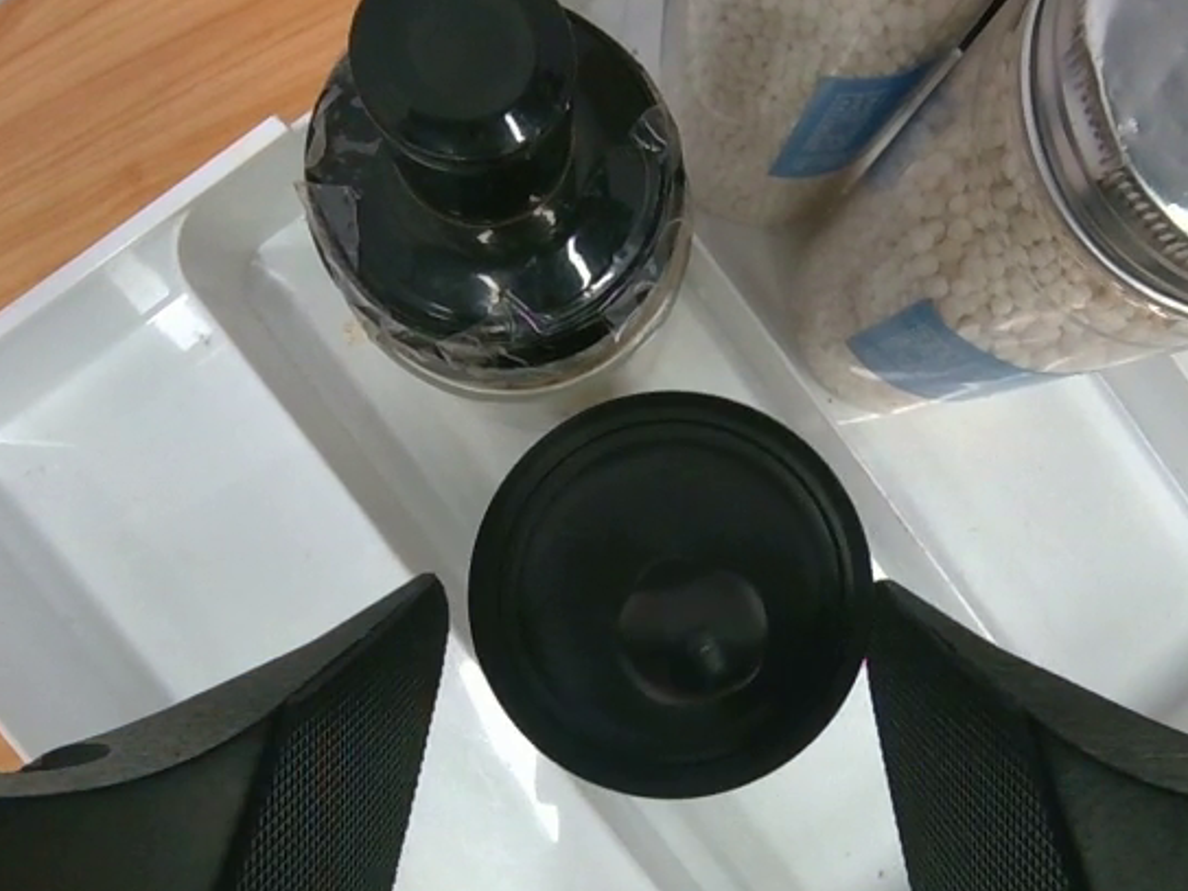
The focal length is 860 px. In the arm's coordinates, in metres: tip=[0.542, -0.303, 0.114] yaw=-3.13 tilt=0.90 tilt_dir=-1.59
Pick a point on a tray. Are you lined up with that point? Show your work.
Tray: pixel (195, 471)
Spot straight below the gripper: (653, 605)
Offset right in the image ≈ -0.123 m
Offset up in the image ≈ 0.027 m
Image right, in the arm's axes = (cos(yaw), sin(yaw)) = (cos(-3.13), sin(-3.13)) = (-1.000, -0.012)
Image up, in the arm's axes = (-sin(yaw), cos(yaw)) = (0.012, -1.000)
Move = offset right × image right + offset up × image up = -0.123 × (-1.000, -0.012) + 0.027 × (0.012, -1.000) = (0.123, -0.026) m
Target = tip + move = (0.542, -0.303) + (0.123, -0.026) = (0.665, -0.329) m
Distance to move = √(0.123² + (-0.026)²) = 0.126 m
Lined up (within 0.02 m)? 0.126 ≥ 0.02, so no
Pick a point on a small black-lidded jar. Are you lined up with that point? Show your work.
Small black-lidded jar: pixel (497, 209)
Spot straight below the gripper: (653, 605)
Offset right in the image ≈ -0.021 m
Offset up in the image ≈ 0.055 m
Image right, in the arm's axes = (cos(yaw), sin(yaw)) = (cos(-3.13), sin(-3.13)) = (-1.000, -0.012)
Image up, in the arm's axes = (-sin(yaw), cos(yaw)) = (0.012, -1.000)
Move = offset right × image right + offset up × image up = -0.021 × (-1.000, -0.012) + 0.055 × (0.012, -1.000) = (0.022, -0.055) m
Target = tip + move = (0.542, -0.303) + (0.022, -0.055) = (0.564, -0.358) m
Distance to move = √(0.022² + (-0.055)²) = 0.059 m
Lined up (within 0.02 m)? 0.059 ≥ 0.02, so no
